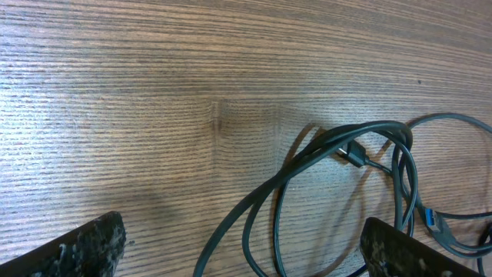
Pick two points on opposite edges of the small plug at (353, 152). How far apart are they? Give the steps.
Physical span ≈ 1.4 cm
Endpoints: (348, 161), (360, 144)
Span in pixels = √((360 - 348)² + (161 - 144)²) = 21 px
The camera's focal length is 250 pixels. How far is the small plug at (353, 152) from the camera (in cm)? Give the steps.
Depth = focal length · physical span / span in pixels = 250 · 1.4 / 21 = 16.7 cm
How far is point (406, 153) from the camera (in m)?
0.175
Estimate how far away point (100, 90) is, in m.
0.114
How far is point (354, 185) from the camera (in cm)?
17.1
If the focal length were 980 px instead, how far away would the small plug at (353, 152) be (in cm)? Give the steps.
Depth = focal length · physical span / span in pixels = 980 · 1.4 / 21 = 65.3 cm
